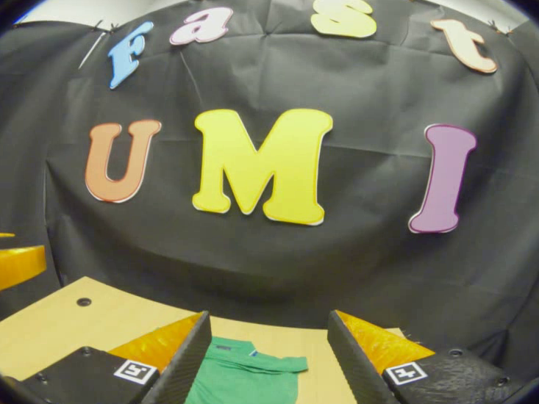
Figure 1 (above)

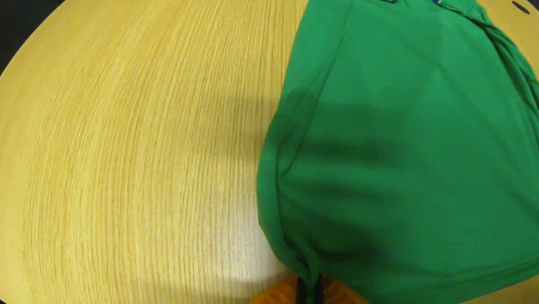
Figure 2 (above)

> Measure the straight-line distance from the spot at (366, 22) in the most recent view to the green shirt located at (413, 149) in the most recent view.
16.9 centimetres
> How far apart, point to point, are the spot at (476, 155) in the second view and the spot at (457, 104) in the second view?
5.4 centimetres
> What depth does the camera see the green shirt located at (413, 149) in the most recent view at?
15.5 centimetres
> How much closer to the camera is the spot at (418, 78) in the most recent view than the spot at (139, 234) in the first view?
47.5 centimetres
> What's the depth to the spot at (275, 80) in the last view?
19.7 centimetres
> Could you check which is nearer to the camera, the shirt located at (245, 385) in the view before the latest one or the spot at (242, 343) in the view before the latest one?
the shirt located at (245, 385) in the view before the latest one
